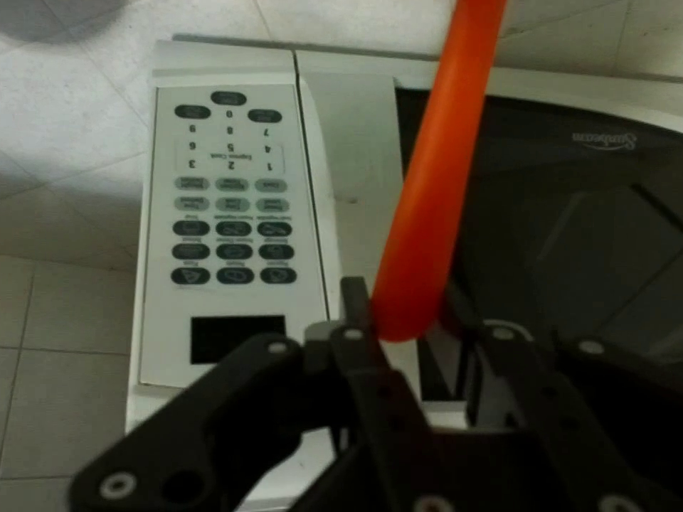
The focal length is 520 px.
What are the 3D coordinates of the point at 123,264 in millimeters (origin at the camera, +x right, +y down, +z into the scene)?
(-225, 8, 521)

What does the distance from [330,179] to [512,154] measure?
14.6 centimetres

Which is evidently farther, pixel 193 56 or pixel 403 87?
pixel 403 87

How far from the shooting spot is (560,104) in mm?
334

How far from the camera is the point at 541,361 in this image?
0.392 feet

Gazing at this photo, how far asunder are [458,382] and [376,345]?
1.30 inches

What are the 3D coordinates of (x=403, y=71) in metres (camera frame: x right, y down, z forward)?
(0.037, -0.111, 0.317)

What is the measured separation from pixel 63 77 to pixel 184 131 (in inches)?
5.15

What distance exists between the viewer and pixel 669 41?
1.234ft

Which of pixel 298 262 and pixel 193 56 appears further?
pixel 193 56

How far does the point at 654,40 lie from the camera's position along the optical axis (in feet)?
1.227

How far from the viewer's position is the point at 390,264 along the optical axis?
0.158 metres

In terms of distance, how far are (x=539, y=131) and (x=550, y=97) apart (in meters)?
0.023

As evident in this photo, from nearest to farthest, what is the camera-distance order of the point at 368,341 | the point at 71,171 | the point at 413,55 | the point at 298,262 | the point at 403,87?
the point at 368,341
the point at 298,262
the point at 403,87
the point at 413,55
the point at 71,171

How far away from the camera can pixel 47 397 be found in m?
0.439

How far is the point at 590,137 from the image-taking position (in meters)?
0.332

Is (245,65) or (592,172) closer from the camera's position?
(245,65)

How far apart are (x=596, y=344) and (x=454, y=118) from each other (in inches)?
3.02

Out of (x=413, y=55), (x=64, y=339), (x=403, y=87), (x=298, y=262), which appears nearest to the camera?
(x=298, y=262)

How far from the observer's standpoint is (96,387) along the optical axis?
465 mm

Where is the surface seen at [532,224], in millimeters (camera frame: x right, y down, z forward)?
(107, -18, 303)

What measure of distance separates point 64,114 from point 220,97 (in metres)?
0.148

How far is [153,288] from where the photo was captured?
20.9 centimetres
